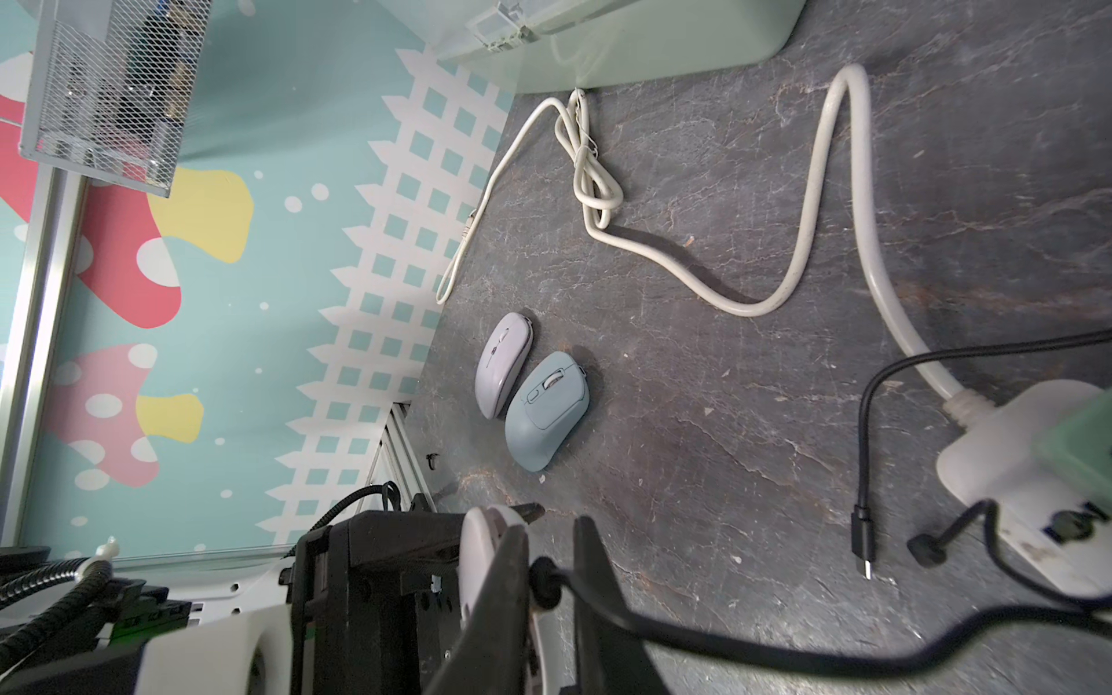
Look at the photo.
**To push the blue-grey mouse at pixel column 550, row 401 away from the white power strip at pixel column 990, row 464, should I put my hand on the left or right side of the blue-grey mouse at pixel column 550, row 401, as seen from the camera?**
right

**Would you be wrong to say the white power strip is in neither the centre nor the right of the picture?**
yes

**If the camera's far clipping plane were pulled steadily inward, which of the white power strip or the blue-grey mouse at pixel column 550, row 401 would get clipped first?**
the blue-grey mouse

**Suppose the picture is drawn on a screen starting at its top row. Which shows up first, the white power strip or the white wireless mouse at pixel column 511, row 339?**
the white wireless mouse

